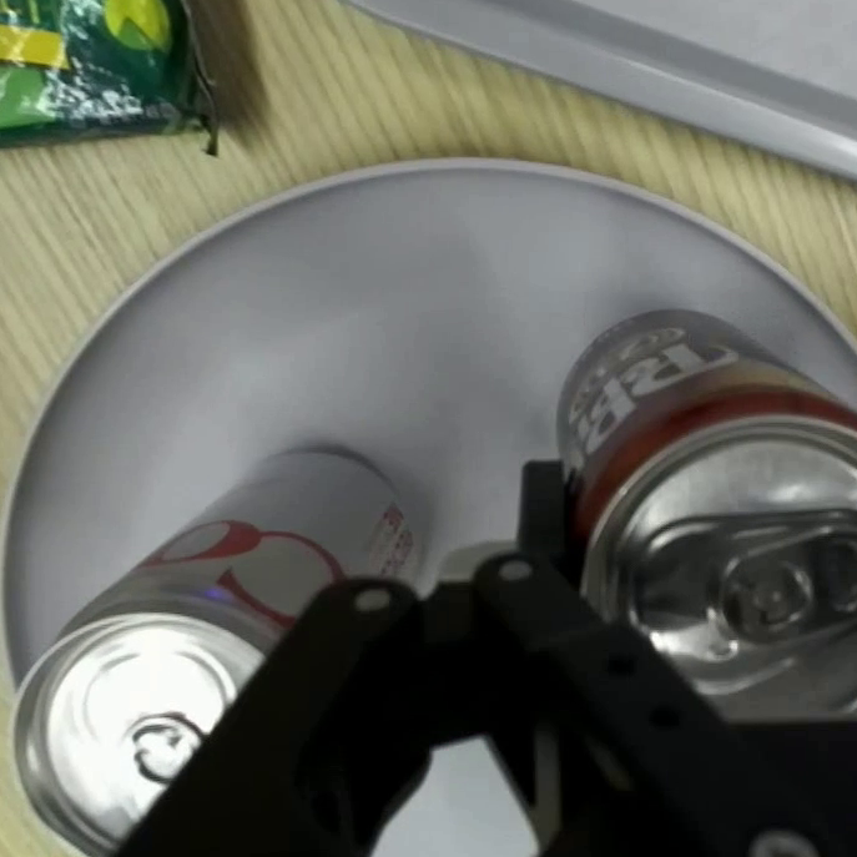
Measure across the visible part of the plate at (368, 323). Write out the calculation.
True size: about 21.4 cm
Edges: (11, 491), (776, 265)
Apparent size = sqrt((776 - 11)^2 + (491 - 265)^2) = 798 px
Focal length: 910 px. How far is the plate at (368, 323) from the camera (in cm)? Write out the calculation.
Distance from the camera = focal length * true size / apparent size = 910 * 21.4 / 798 = 24.4 cm
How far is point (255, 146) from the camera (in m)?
0.24
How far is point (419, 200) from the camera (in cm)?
23.7
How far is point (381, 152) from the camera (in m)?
0.24
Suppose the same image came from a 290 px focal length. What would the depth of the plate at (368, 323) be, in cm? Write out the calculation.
Distance from the camera = focal length * true size / apparent size = 290 * 21.4 / 798 = 7.8 cm
